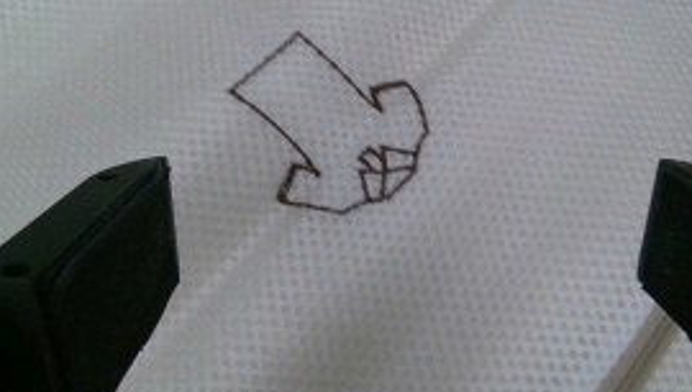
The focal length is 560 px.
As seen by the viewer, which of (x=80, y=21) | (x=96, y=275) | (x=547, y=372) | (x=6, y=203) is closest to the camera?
(x=96, y=275)

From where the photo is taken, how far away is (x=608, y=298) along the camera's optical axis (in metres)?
0.178

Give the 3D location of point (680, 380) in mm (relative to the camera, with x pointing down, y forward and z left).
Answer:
(58, 170, -105)

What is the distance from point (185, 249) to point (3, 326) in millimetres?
122

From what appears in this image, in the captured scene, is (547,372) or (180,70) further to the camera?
(180,70)

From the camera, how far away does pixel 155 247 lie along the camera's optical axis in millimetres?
91

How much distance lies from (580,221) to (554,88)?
5.2 centimetres

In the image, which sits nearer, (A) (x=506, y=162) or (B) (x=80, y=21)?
(A) (x=506, y=162)

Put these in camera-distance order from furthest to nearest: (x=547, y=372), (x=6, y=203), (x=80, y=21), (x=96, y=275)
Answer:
(x=80, y=21) → (x=6, y=203) → (x=547, y=372) → (x=96, y=275)

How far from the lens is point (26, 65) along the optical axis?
0.689 ft

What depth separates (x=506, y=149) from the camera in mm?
196

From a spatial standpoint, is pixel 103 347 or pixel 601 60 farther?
pixel 601 60

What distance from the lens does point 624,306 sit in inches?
6.99

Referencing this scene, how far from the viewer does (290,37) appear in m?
0.212

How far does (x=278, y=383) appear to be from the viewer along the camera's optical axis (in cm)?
17.3

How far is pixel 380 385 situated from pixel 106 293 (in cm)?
11.3

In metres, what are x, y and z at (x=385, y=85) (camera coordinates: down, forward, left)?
(-0.041, 0.205, -0.015)

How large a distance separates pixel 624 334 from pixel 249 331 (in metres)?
0.120

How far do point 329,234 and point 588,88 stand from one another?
0.364ft

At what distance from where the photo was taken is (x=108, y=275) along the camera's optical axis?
78 mm

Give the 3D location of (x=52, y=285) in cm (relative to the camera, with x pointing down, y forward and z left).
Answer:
(1.1, 6.7, 3.4)

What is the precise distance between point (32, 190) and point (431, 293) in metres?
0.140

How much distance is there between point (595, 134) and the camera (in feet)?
0.647
